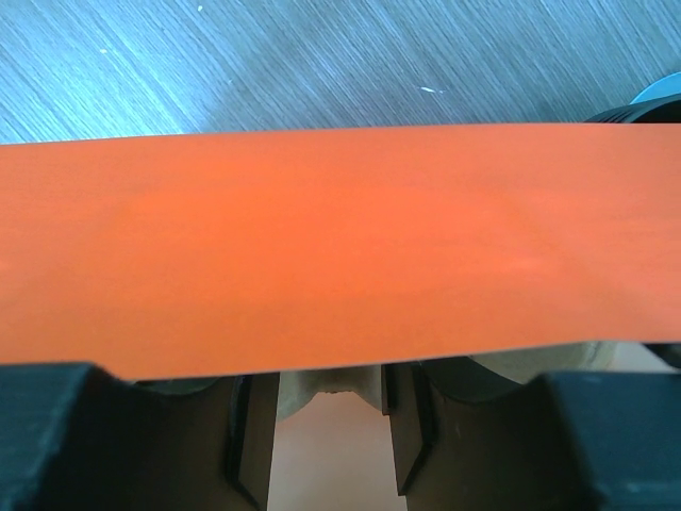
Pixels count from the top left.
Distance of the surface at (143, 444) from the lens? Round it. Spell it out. Five centimetres.
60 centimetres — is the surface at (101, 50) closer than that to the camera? Yes.
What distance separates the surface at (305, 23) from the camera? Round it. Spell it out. Twenty-seven centimetres.
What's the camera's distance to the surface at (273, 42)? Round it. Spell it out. Twenty-eight centimetres.
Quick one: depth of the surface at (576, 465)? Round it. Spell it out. Three centimetres.
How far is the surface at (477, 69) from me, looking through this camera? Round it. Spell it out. Twenty-eight centimetres.
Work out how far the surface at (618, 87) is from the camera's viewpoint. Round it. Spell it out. Twenty-eight centimetres.
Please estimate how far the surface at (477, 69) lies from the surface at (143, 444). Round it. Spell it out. Thirty centimetres.
